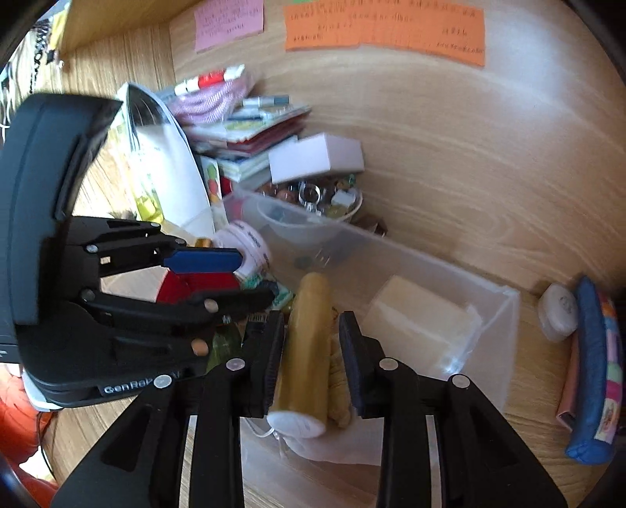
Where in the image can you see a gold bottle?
[307,344]

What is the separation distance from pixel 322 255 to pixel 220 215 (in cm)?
12.0

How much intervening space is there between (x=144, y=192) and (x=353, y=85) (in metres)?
0.315

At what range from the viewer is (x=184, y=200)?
271 mm

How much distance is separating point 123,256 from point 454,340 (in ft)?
0.625

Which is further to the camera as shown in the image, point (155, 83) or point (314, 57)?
point (155, 83)

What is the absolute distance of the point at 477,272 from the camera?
0.757ft

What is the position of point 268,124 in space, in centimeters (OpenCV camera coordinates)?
(-3.8, -12.4, 19.5)

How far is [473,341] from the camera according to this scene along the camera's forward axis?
0.336ft

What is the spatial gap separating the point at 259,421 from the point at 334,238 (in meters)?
0.150

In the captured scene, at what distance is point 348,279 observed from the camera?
0.211 m

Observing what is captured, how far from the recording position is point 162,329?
0.293ft

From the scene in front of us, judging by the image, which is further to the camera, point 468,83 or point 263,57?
point 263,57

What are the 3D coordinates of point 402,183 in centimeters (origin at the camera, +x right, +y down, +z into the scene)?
(9.9, -8.0, 23.4)

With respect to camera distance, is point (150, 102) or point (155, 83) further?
point (155, 83)

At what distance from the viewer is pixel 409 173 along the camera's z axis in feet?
0.733

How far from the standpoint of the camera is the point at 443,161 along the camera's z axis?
0.193 m

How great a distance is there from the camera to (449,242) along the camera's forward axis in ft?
0.777
